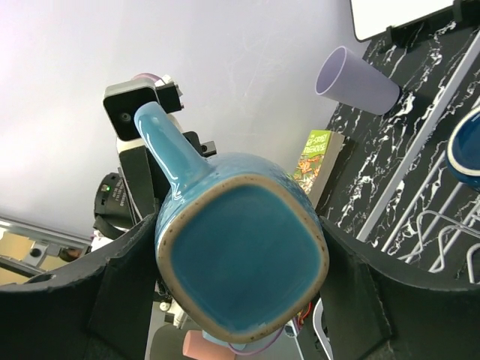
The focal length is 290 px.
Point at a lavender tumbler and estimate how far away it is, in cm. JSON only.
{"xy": [347, 80], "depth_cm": 47.6}
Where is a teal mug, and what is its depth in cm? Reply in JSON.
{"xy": [242, 254], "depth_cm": 9.7}
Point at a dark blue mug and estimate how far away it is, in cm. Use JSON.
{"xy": [463, 142], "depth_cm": 25.0}
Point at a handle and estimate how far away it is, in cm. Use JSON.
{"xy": [182, 164], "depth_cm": 10.9}
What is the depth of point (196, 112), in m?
0.717
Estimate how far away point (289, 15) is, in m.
0.660
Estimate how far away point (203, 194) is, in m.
0.095
